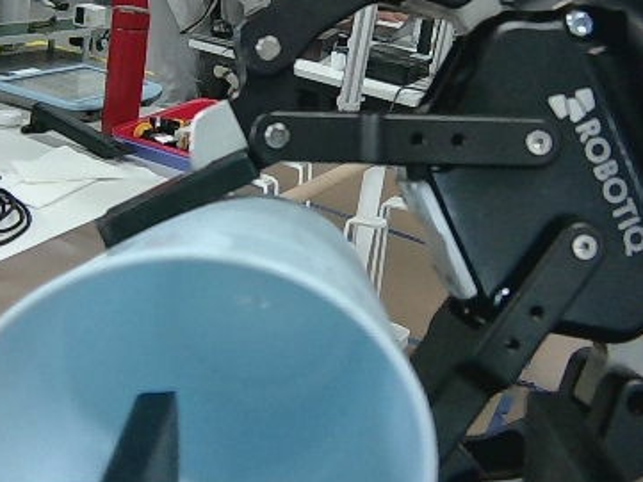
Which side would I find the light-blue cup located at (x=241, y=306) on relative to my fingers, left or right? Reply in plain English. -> Left, judging by the image.
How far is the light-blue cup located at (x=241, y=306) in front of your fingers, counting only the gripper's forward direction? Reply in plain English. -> The light-blue cup located at (x=241, y=306) is 0.05 metres ahead.
